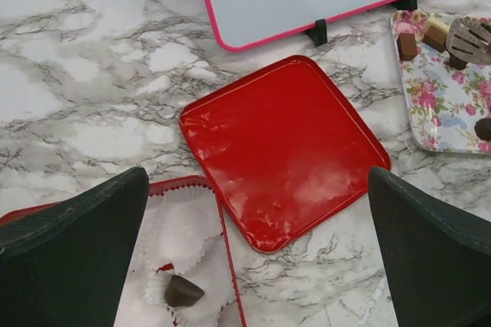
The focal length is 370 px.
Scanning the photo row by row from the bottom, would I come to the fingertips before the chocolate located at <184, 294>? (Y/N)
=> N.
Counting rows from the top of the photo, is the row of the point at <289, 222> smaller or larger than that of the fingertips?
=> The row number is larger for the point at <289, 222>.
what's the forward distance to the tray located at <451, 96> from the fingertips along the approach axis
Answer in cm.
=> Around 25.6 cm forward.
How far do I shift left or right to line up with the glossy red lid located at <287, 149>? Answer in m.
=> Just about 0.023 m right.
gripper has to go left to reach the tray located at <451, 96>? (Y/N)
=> N
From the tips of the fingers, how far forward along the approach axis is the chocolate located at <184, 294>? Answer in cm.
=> The chocolate located at <184, 294> is 1.7 cm ahead.
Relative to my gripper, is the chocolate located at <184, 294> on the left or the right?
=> For the chocolate located at <184, 294>, it's left.
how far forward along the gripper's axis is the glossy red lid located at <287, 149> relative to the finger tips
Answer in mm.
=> 165 mm ahead.
